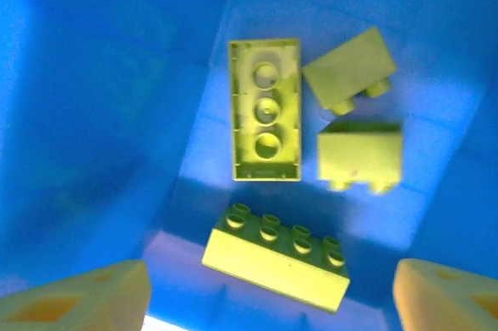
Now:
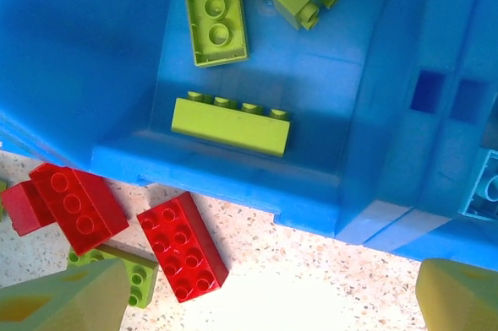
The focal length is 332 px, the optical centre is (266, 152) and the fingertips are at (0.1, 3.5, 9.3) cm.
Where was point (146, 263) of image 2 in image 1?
out of view
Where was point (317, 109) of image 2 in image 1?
[373, 238]
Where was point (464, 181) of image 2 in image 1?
out of view
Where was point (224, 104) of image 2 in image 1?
[272, 243]
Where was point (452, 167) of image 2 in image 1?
out of view
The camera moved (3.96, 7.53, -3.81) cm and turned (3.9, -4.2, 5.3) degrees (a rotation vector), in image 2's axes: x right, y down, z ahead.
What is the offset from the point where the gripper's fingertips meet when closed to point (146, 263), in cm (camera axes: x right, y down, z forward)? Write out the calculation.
Match in image 1: out of view, so can't triangulate
Depth ≈ 22.6 cm
Right of the camera = (x − centre x) × depth ÷ focal length = (146 − 266) × 22.6 ÷ 332 = -8.2 cm
Down from the camera = (y − centre y) × depth ÷ focal length = (263 − 152) × 22.6 ÷ 332 = 7.6 cm
From the fingertips = (right, down, depth) − fingertips = (-8.2, 7.6, 22.6) − (0.1, 3.5, 9.3) = (-8.3, 4.1, 13.3) cm
Between the fingers? no
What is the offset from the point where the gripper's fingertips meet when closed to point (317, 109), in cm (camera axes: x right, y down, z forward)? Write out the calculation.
Match in image 1: (373, 238)
Lens distortion: small
Corrected for the turn = (373, 238) rotated by (-3.9, 4.2, -5.3) degrees = (412, 253)
Shift in y = 253 − 109 = 144 px
Pixels from centre = 253 − 152 = 101 px
Depth = (focal length × move down − pixels from centre × move ahead) ÷ shift = (332 × 7.53 − 101 × (-3.81)) ÷ 144 = (2499.96 − (-384.81)) ÷ 144 = 2884.77 ÷ 144 = 20.0 cm
Right of the camera = (x − centre x) × depth ÷ focal length = (317 − 266) × 20.0 ÷ 332 = 3.1 cm
Down from the camera = (y − centre y) × depth ÷ focal length = (109 − 152) × 20.0 ÷ 332 = -2.6 cm
From the fingertips = (right, down, depth) − fingertips = (3.1, -2.6, 20.0) − (0.1, 3.5, 9.3) = (3.0, -6.1, 10.7) cm
Between the fingers? no
